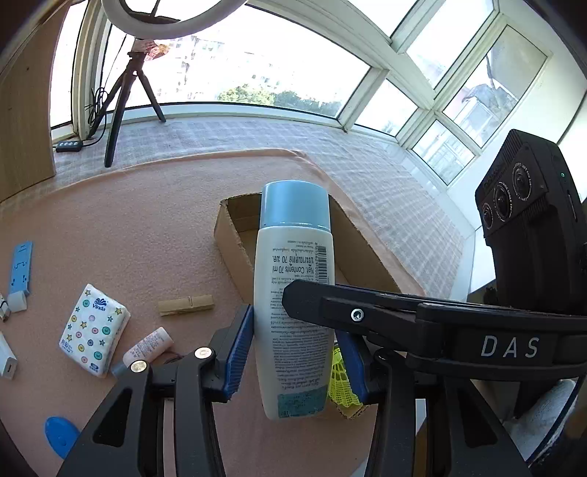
Operator: Estimate the distance that separates the blue cap at [295, 205] and the wooden clothespin at [185, 304].
Robot: Around 6.2 inches
Operator: depth from camera for the blue cap at [295, 205]
Robot: Around 4.9 inches
Operator: Find the distance between the wooden clothespin at [185, 304] and the camera.
Robot: Around 8.0 inches
Operator: From the camera's point of view, which is nearer: the box at [227, 235] or the small pink bottle at [146, 345]?
Robot: The small pink bottle
Operator: In this picture, how far from the camera is the surface at [440, 106]?
Robot: Around 40.1 inches
Operator: Straight-line distance, the box at [227, 235] to the surface at [339, 139]?
Robot: Around 26.4 inches
Operator: Which of these is closer to the viewer: the surface at [307, 196] or the surface at [370, 75]?
Robot: The surface at [307, 196]
